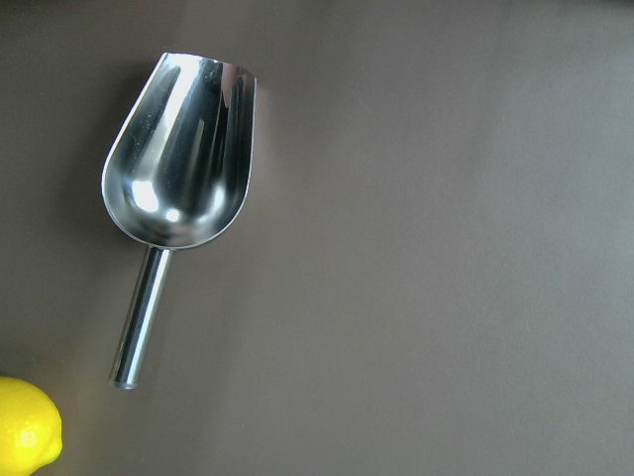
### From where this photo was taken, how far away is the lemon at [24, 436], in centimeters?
The lemon at [24, 436] sits about 30.6 cm away.

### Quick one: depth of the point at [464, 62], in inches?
That's 13.6 in.

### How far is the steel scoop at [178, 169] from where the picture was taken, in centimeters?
Around 32.6 cm.

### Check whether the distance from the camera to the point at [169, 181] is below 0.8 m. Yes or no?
yes

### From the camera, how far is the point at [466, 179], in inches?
It's roughly 13.7 in from the lens.

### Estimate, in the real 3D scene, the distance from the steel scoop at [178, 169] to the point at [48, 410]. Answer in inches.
Best guess: 7.7 in.

